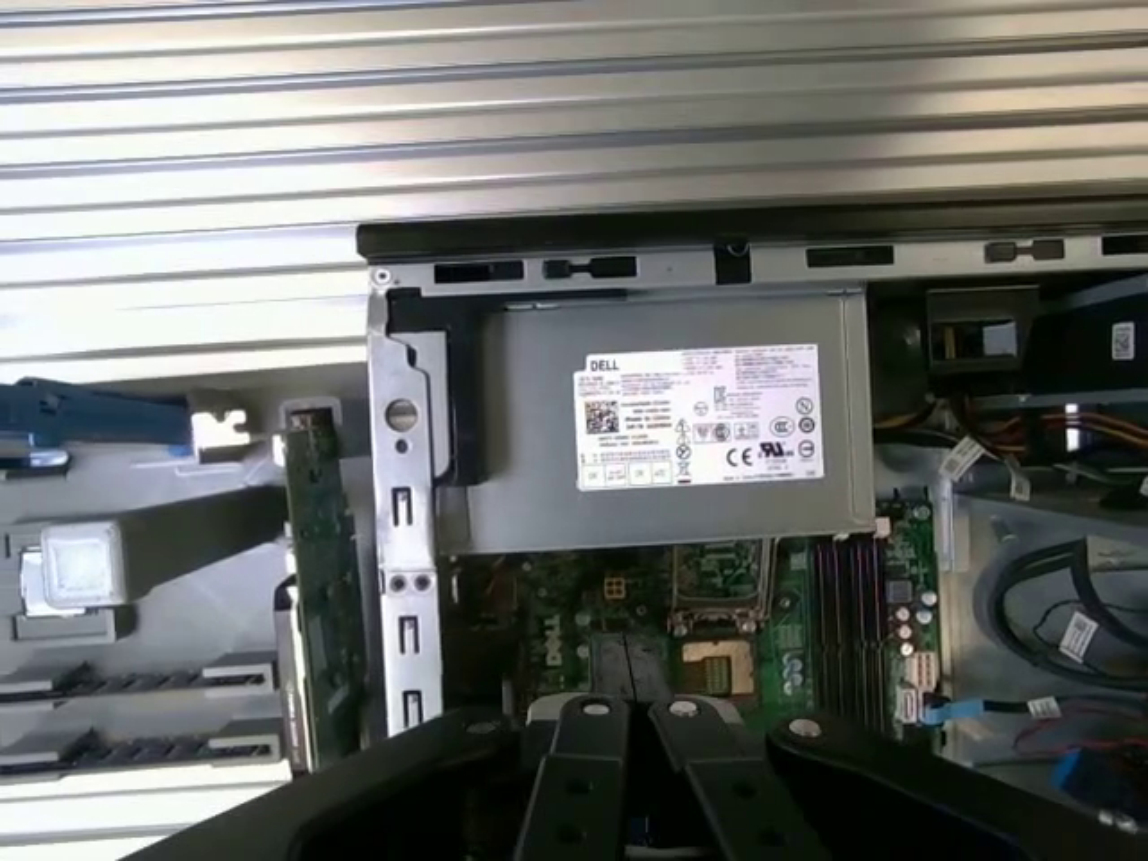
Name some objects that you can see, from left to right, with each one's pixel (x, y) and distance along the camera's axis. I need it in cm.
blue plastic latch: [40, 413], 24.4 cm
green expansion card: [320, 632], 31.1 cm
green motherboard: [851, 628], 36.3 cm
black cable: [930, 438], 36.1 cm
black cable: [1032, 565], 37.3 cm
black cable: [1080, 574], 35.5 cm

